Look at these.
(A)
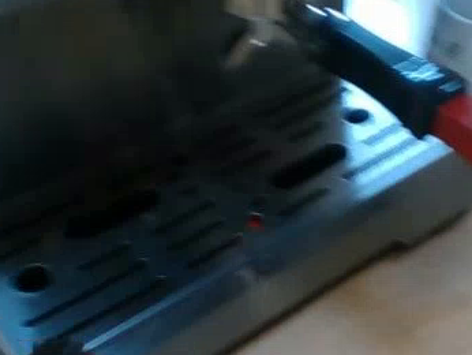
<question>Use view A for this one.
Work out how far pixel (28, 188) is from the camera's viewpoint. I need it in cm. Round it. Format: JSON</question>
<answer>{"result_cm": 45}</answer>
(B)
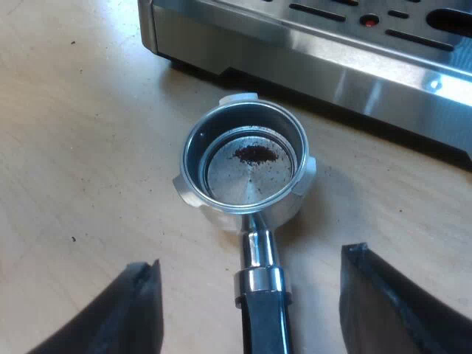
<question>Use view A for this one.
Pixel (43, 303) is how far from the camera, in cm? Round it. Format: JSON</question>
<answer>{"result_cm": 39}</answer>
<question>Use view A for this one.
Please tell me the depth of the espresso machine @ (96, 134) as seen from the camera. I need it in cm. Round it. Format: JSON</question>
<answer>{"result_cm": 46}</answer>
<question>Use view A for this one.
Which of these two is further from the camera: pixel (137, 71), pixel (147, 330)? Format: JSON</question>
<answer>{"result": "pixel (137, 71)"}</answer>
